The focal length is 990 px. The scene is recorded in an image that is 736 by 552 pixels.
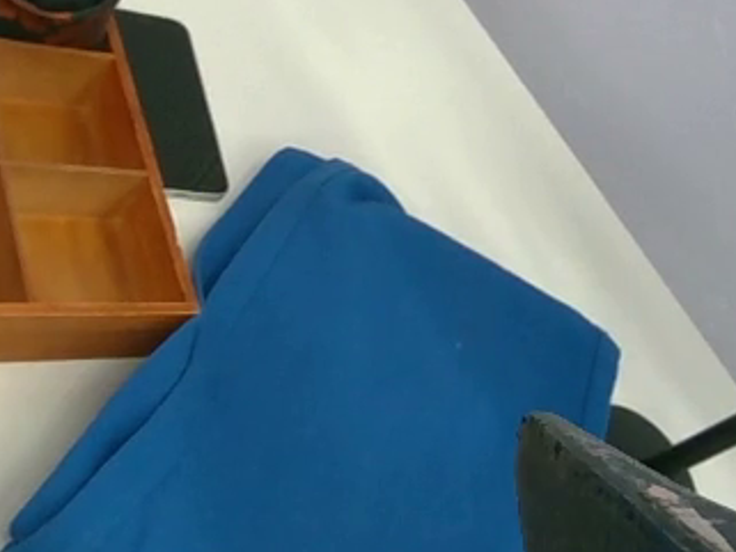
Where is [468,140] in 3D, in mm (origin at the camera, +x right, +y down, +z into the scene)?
(78, -109, 825)

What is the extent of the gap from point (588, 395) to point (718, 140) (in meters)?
0.36

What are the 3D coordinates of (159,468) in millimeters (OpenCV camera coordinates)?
(-95, 87, 438)

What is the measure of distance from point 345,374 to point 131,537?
0.17 metres

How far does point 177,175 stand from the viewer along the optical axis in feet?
1.98

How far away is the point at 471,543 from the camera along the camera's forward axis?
0.54 meters

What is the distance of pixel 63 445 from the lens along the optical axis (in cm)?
46.9

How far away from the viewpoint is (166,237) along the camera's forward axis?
0.52 m

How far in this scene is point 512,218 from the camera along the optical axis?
31.43 inches

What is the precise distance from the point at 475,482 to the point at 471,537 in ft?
0.11

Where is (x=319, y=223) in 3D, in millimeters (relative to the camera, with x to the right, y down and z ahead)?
(-31, -31, 591)

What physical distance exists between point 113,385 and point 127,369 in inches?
0.51

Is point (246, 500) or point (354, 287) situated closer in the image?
point (246, 500)

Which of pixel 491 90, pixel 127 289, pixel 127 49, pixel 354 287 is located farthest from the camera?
pixel 491 90

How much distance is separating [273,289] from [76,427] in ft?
0.45

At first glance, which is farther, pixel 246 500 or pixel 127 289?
pixel 127 289

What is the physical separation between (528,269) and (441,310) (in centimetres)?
17.6

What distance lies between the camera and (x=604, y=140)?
962mm

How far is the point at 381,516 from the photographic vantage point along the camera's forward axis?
51.9cm

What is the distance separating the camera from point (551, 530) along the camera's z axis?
13.2cm

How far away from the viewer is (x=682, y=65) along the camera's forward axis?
90.0 centimetres

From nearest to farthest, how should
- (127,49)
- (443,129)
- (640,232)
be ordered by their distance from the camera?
1. (127,49)
2. (443,129)
3. (640,232)
